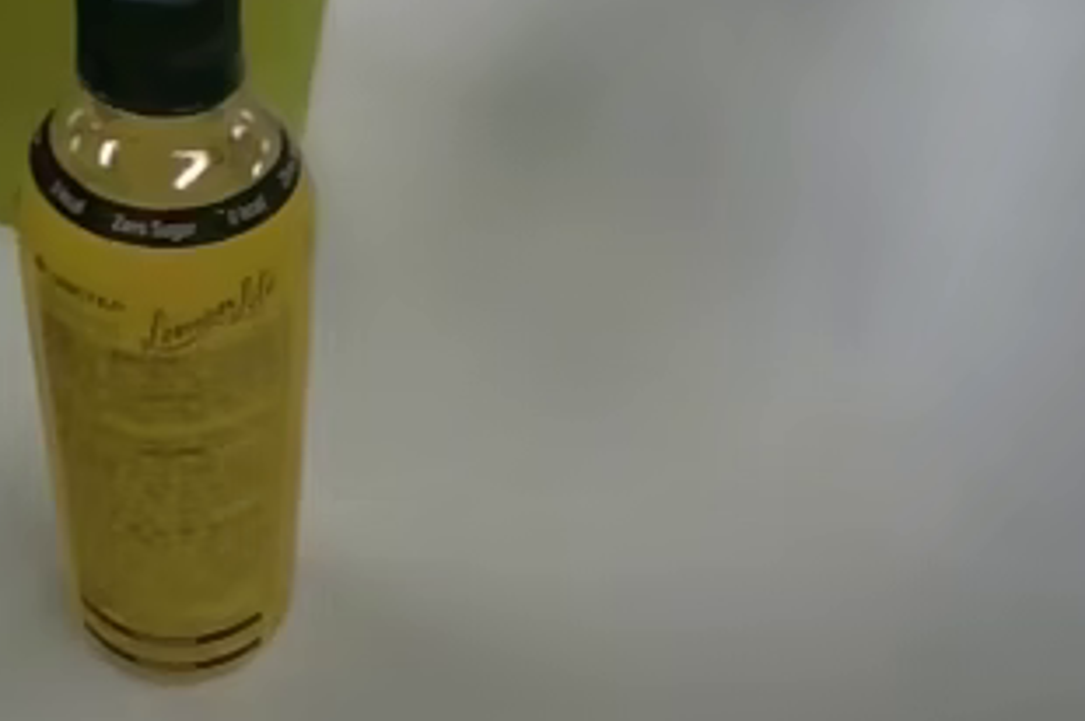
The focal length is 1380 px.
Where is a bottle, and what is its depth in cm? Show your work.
Pixel: (162, 243)
Edges: (29, 299), (309, 299)
Size in pixels = 309 − 29 = 280 px
Real size ≈ 5.9 cm
Depth = focal length × real size ÷ size in pixels = 1380 × 5.9 ÷ 280 = 29.1 cm
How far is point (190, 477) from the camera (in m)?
0.318
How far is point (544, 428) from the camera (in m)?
0.464
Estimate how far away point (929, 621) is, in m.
0.430
